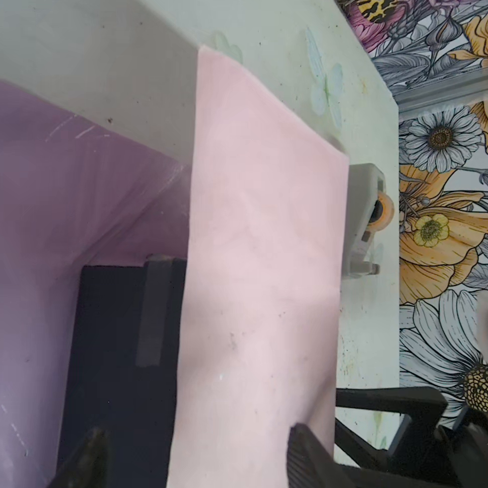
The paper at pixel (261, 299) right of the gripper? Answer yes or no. Yes
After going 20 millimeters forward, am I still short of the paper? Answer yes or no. Yes
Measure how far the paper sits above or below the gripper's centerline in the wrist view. Up: 12 millimeters
